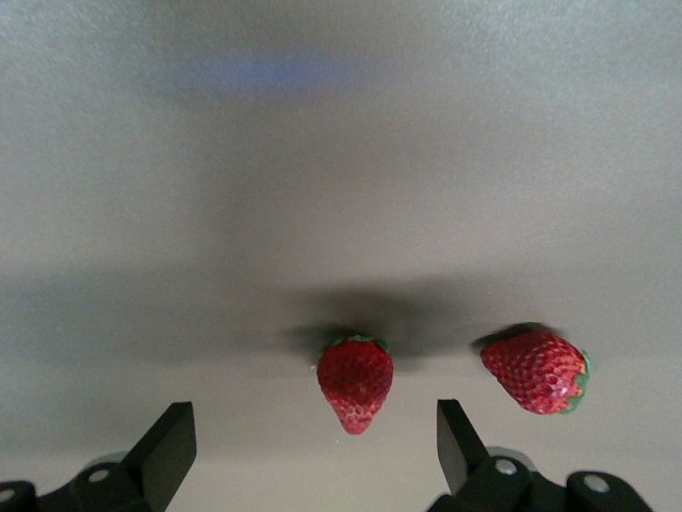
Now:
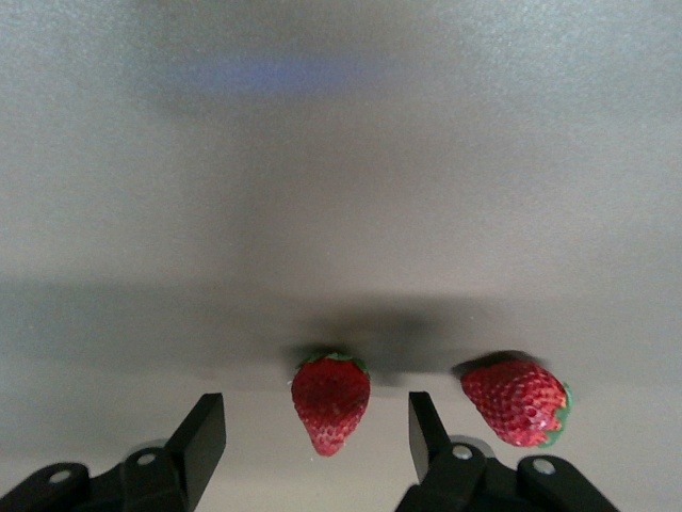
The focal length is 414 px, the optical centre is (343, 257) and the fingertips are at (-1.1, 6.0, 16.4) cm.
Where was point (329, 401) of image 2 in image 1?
[355, 381]
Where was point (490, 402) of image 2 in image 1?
[511, 373]
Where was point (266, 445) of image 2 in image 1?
[293, 427]
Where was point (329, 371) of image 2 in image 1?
[353, 353]
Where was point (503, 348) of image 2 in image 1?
[520, 320]
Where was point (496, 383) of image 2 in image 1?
[515, 354]
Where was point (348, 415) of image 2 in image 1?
[375, 393]
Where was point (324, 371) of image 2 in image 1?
[348, 353]
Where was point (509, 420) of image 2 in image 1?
[531, 389]
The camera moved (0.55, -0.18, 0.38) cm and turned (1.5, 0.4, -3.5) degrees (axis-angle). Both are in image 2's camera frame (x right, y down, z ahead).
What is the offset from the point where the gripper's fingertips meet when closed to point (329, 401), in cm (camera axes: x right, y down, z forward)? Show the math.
In image 1: (355, 381)
Lens distortion: small
With the camera's turn undone = (355, 381) rotated by (-1.5, -0.4, 3.5) degrees = (344, 393)
Parallax in x = 344 − 329 = 15 px
Pixels from centre = 344 − 343 = 1 px
Depth = (focal length × move right − pixels from centre × move ahead) ÷ parallax = (414 × 0.55 − 1 × 0.38) ÷ 15 = (227.7 − 0.38) ÷ 15 = 227.32 ÷ 15 = 15.2 cm
Right of the camera = (x − centre x) × depth ÷ focal length = (329 − 343) × 15.2 ÷ 414 = -0.5 cm
Down from the camera = (y − centre y) × depth ÷ focal length = (401 − 257) × 15.2 ÷ 414 = 5.3 cm
From the fingertips = (right, down, depth) − fingertips = (-0.5, 5.3, 15.2) − (-1.1, 6.0, 16.4) = (0.6, -0.7, -1.2) cm
Between the fingers? yes
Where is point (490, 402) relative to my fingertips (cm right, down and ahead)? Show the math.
In image 1: (511, 373)
Lens distortion: small
With the camera's turn undone = (511, 373) rotated by (-1.5, -0.4, 3.5) degrees = (501, 394)
Parallax in x = 501 − 490 = 11 px
Pixels from centre = 501 − 343 = 158 px
Depth = (focal length × move right − pixels from centre × move ahead) ÷ parallax = (414 × 0.55 − 158 × 0.38) ÷ 11 = (227.7 − 60.04) ÷ 11 = 167.66 ÷ 11 = 15.2 cm
Right of the camera = (x − centre x) × depth ÷ focal length = (490 − 343) × 15.2 ÷ 414 = 5.4 cm
Down from the camera = (y − centre y) × depth ÷ focal length = (402 − 257) × 15.2 ÷ 414 = 5.3 cm
From the fingertips = (right, down, depth) − fingertips = (5.4, 5.3, 15.2) − (-1.1, 6.0, 16.4) = (6.5, -0.7, -1.2) cm
Between the fingers? no
